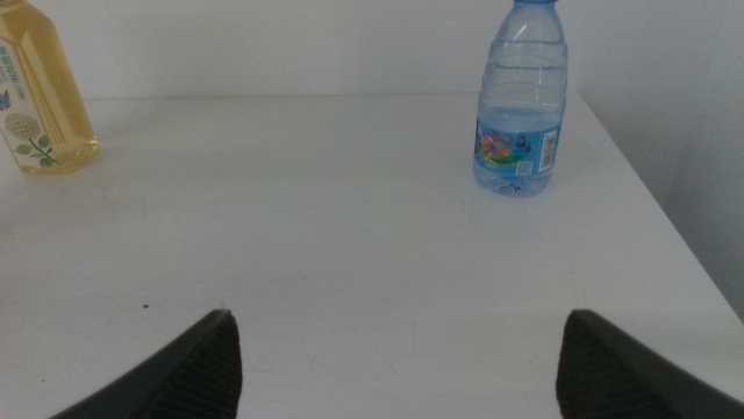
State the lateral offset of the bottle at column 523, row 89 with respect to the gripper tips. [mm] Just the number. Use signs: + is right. 104
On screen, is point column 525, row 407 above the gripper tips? No.
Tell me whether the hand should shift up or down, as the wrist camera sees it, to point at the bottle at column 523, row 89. up
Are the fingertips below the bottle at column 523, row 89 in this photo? Yes.
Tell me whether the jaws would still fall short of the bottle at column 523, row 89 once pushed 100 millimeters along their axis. Yes.
